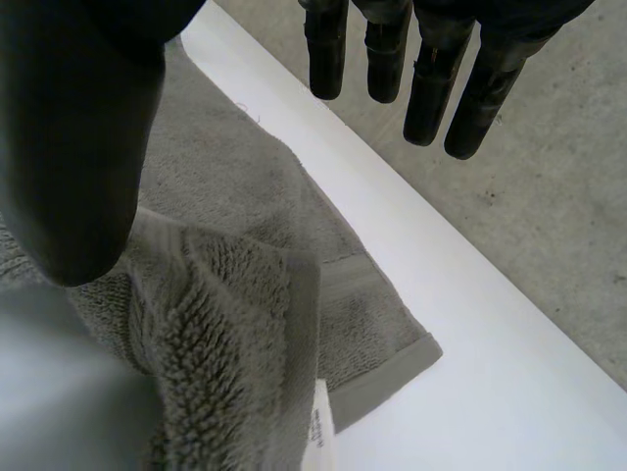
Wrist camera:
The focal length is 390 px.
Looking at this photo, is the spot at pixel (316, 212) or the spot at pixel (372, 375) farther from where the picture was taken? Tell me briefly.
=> My answer is the spot at pixel (316, 212).
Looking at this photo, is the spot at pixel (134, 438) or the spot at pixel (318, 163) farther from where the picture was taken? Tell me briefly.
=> My answer is the spot at pixel (318, 163).
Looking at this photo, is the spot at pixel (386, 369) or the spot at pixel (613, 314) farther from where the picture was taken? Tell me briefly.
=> My answer is the spot at pixel (613, 314).
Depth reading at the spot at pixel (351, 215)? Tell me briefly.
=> Estimated at 42 cm.
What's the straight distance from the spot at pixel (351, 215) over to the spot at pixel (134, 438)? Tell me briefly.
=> Just about 31 cm.
